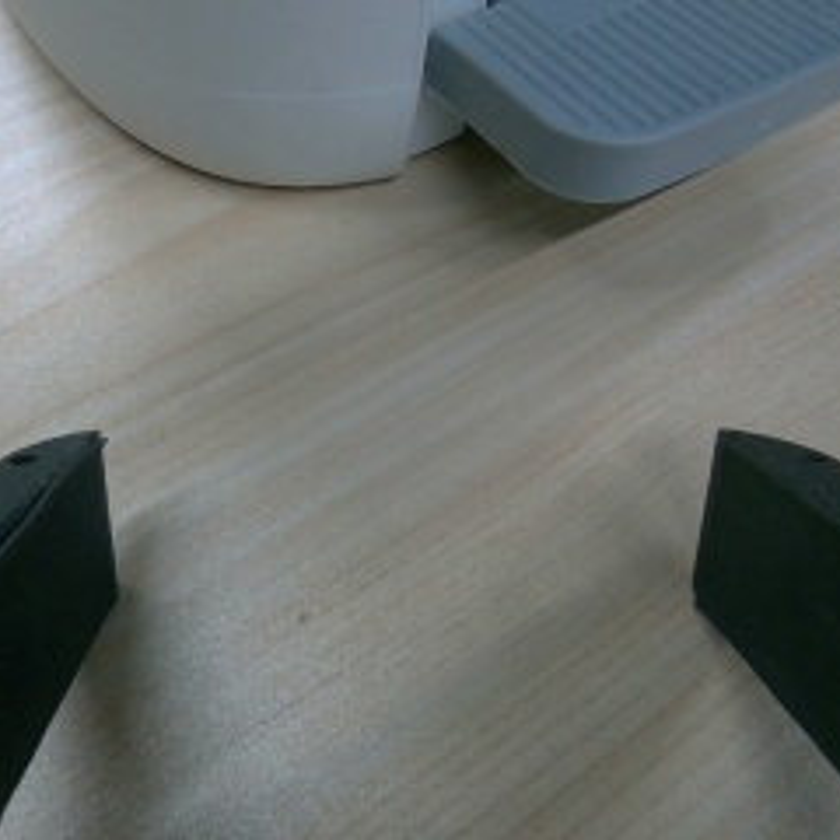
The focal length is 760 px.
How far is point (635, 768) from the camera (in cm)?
9.5
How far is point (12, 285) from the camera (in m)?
0.13
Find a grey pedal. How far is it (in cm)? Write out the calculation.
Position in the image: (659, 78)
Edges: (446, 101), (838, 101)
Size in the image = 838 - 446 = 392 px
Physical size ~ 6.2 cm
Depth = focal length * physical size / size in the image = 760 * 6.2 / 392 = 12.0 cm
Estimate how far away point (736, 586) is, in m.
0.09
